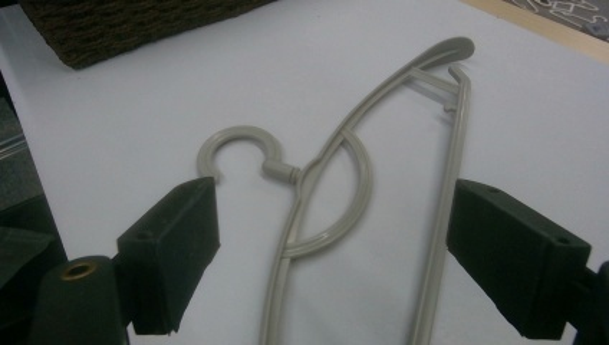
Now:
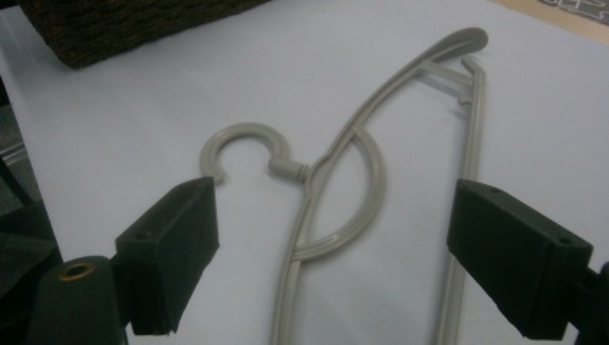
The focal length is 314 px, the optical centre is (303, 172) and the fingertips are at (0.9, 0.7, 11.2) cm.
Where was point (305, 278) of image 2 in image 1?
[294, 274]
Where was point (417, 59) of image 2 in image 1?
[406, 66]
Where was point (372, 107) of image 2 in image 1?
[362, 112]
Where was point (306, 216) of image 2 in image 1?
[297, 216]
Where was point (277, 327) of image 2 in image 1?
[267, 320]
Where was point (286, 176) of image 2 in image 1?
[278, 177]
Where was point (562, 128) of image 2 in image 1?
[540, 136]
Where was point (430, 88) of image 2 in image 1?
[418, 94]
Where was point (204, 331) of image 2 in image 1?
[198, 326]
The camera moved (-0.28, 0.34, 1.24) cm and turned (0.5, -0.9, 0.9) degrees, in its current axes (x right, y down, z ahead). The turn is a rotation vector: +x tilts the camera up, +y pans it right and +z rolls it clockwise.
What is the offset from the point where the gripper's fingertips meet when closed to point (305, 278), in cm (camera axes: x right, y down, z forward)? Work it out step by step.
In image 1: (294, 274)
Lens distortion: small
With the camera's turn undone = (294, 274) rotated by (-0.5, 0.9, -0.9) degrees = (301, 277)
Disparity in x = 301 - 305 = -4 px, too small to triangulate
Depth ≈ 18.3 cm
Right of the camera = (x - centre x) * depth / focal length = (305 - 303) * 18.3 / 314 = 0.1 cm
Down from the camera = (y - centre y) * depth / focal length = (278 - 172) * 18.3 / 314 = 6.2 cm
From the fingertips = (right, down, depth) - fingertips = (0.1, 6.2, 18.3) - (0.9, 0.7, 11.2) = (-0.8, 5.5, 7.1) cm
Between the fingers? no
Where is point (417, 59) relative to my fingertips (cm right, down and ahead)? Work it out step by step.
In image 1: (406, 66)
Lens distortion: small
With the camera's turn undone = (406, 66) rotated by (-0.5, 0.9, -0.9) degrees = (410, 67)
Disparity in y = 67 - 59 = 8 px, too small to triangulate
Depth ≈ 28.8 cm
Right of the camera = (x - centre x) * depth / focal length = (417 - 303) * 28.8 / 314 = 10.5 cm
Down from the camera = (y - centre y) * depth / focal length = (59 - 172) * 28.8 / 314 = -10.4 cm
From the fingertips = (right, down, depth) - fingertips = (10.5, -10.4, 28.8) - (0.9, 0.7, 11.2) = (9.6, -11.1, 17.6) cm
Between the fingers? no
